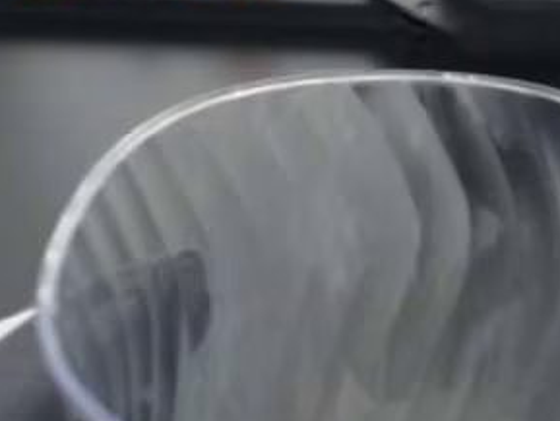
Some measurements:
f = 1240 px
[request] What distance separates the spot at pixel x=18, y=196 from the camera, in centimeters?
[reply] 61.2 centimeters
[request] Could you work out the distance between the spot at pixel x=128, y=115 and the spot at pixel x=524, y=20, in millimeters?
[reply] 220 millimeters
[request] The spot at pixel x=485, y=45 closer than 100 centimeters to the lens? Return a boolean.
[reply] true
